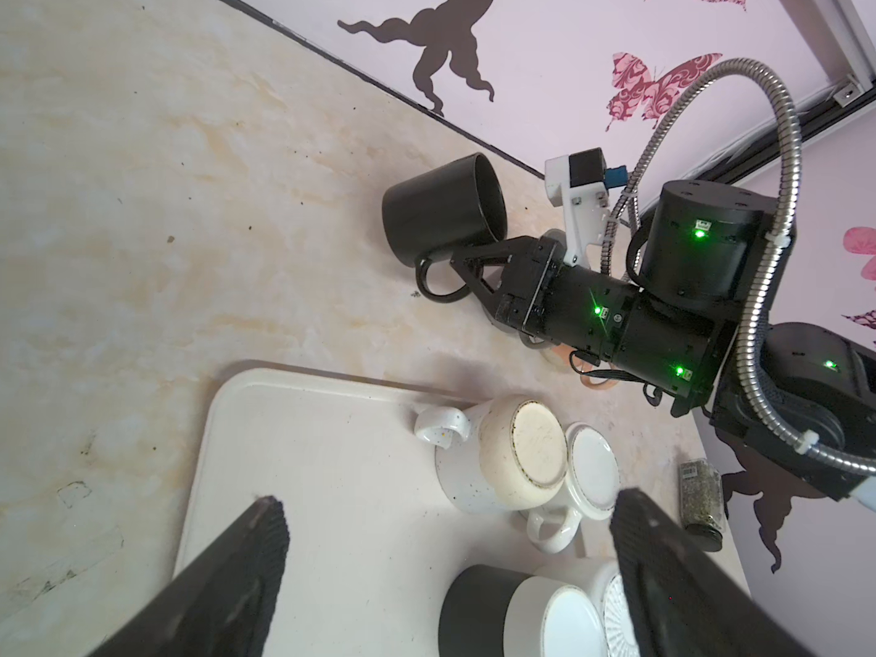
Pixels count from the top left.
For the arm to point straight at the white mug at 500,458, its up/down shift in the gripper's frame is 175 mm down.
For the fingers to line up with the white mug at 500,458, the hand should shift 45 mm to the right.
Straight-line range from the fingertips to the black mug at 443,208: 297 mm.
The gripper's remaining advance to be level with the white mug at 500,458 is 175 mm.
